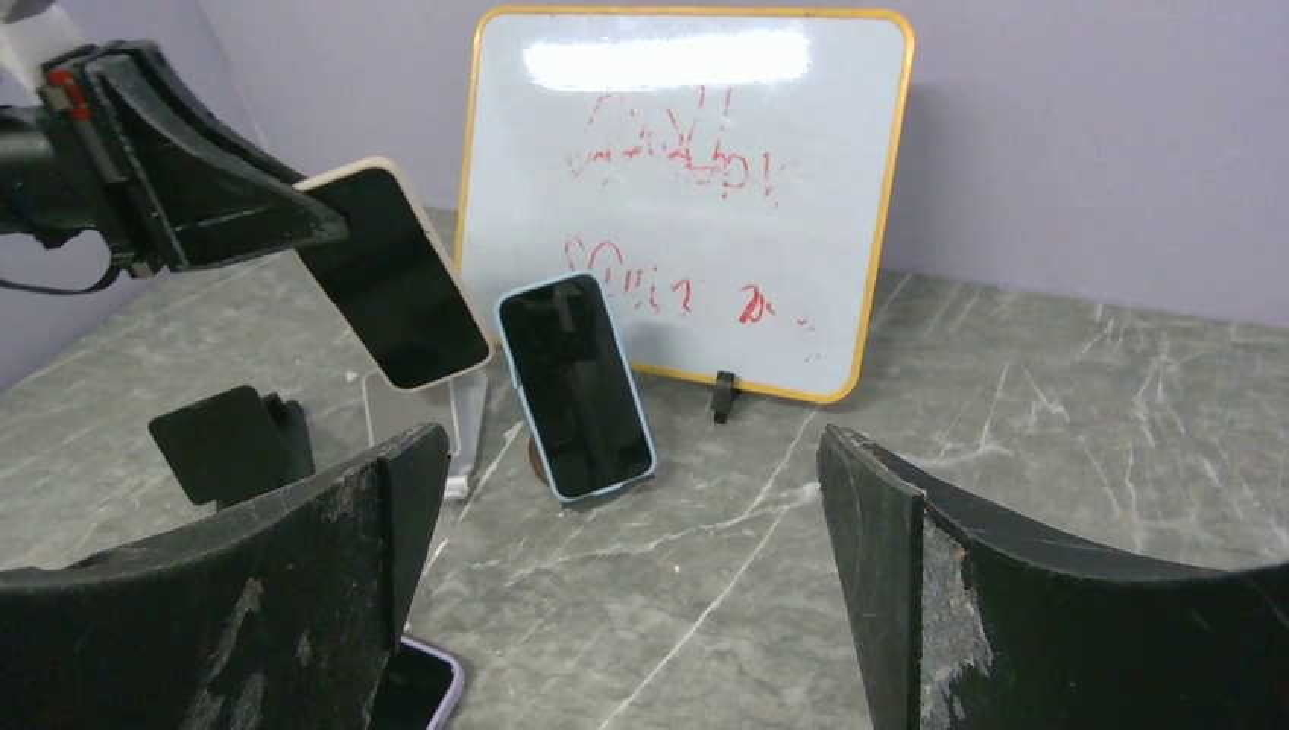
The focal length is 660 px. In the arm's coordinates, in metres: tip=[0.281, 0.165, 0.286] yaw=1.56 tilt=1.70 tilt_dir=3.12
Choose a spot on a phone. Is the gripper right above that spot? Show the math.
Phone: pixel (382, 272)
Where the gripper would land: below the picture
Offset right in the picture ≈ -0.171 m
Offset up in the picture ≈ 0.232 m
Picture right, in the arm's axes = (cos(yaw), sin(yaw)) = (cos(1.56), sin(1.56)) = (0.011, 1.000)
Picture up, in the arm's axes = (-sin(yaw), cos(yaw)) = (-1.000, 0.011)
Move = offset right × picture right + offset up × picture up = -0.171 × (0.011, 1.000) + 0.232 × (-1.000, 0.011) = (-0.234, -0.168) m
New position = tip + move = (0.281, 0.165) + (-0.234, -0.168) = (0.047, -0.003) m
Distance to move = √((-0.234)² + (-0.168)²) = 0.288 m
Lined up (within 0.02 m)? 0.288 ≥ 0.02, so no
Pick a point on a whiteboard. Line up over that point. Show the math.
Whiteboard: pixel (683, 130)
Where the gripper would land: below the picture
Offset right in the picture ≈ 0.016 m
Offset up in the picture ≈ 0.394 m
Picture right, in the arm's axes = (cos(yaw), sin(yaw)) = (cos(1.56), sin(1.56)) = (0.011, 1.000)
Picture up, in the arm's axes = (-sin(yaw), cos(yaw)) = (-1.000, 0.011)
Move = offset right × picture right + offset up × picture up = 0.016 × (0.011, 1.000) + 0.394 × (-1.000, 0.011) = (-0.394, 0.020) m
New position = tip + move = (0.281, 0.165) + (-0.394, 0.020) = (-0.113, 0.185) m
Distance to move = √((-0.394)² + 0.020²) = 0.395 m
Already lined up (within 0.02 m)? 0.395 ≥ 0.02, so no
